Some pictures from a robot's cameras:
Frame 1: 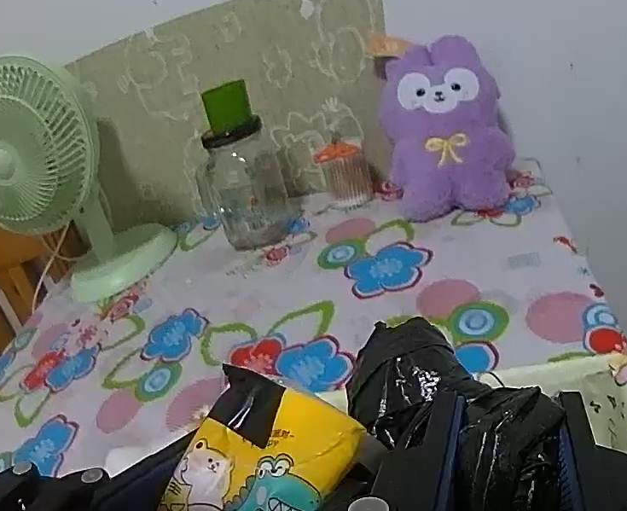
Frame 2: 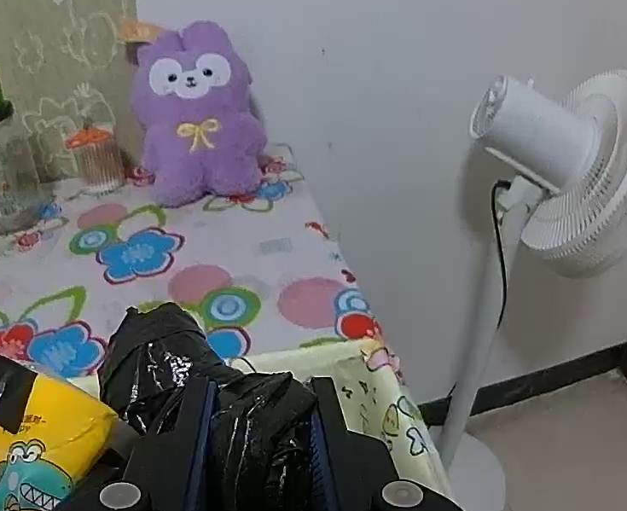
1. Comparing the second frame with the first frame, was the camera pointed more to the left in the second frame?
no
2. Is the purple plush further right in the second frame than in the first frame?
no
